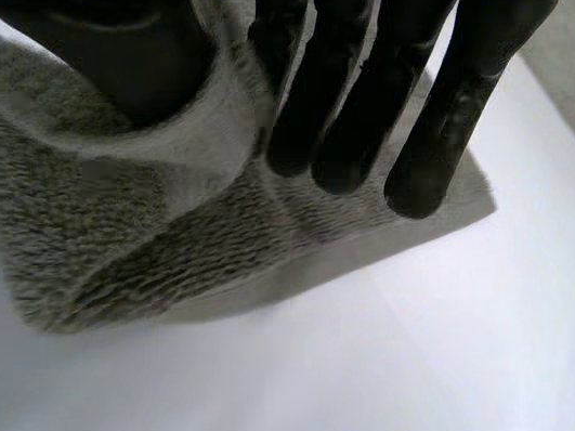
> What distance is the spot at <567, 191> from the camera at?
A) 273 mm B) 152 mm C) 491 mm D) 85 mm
C
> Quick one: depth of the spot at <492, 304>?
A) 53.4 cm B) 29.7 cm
B
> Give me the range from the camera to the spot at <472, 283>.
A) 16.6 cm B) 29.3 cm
B
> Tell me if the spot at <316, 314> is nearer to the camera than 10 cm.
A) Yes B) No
B
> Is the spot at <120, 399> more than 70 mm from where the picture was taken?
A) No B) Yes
B
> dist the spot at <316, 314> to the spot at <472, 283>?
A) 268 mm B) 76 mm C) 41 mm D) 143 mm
D
